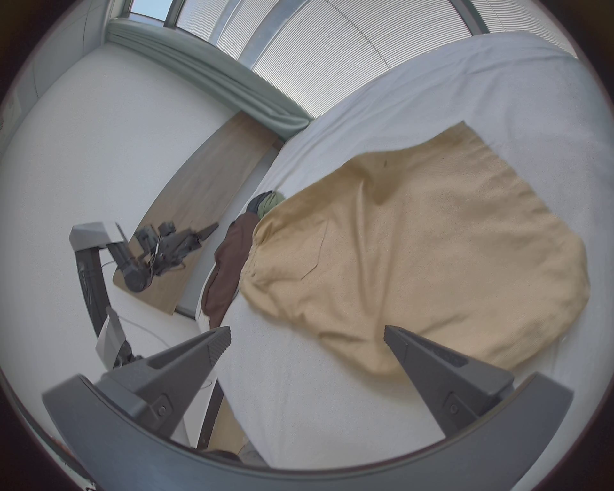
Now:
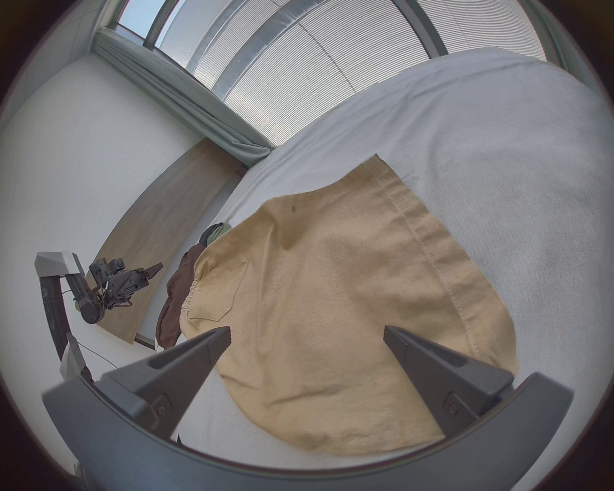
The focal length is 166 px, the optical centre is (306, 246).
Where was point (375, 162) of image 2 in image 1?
[463, 127]
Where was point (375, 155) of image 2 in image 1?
[462, 121]
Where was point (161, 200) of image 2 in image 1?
[201, 173]
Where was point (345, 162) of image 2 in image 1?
[420, 127]
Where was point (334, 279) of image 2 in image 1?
[444, 227]
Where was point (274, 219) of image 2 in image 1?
[367, 173]
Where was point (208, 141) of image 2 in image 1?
[244, 114]
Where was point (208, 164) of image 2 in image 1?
[245, 137]
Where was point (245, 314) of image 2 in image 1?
[341, 267]
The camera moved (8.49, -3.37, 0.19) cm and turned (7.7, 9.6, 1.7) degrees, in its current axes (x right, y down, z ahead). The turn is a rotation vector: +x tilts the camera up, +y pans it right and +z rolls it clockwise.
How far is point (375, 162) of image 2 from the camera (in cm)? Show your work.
Same point in image 1: (463, 127)
Lens distortion: too large to triangulate
Depth ≈ 17.4 cm
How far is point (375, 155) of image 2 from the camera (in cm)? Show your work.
Same point in image 1: (462, 121)
Lens distortion: too large to triangulate
Depth ≈ 17.6 cm
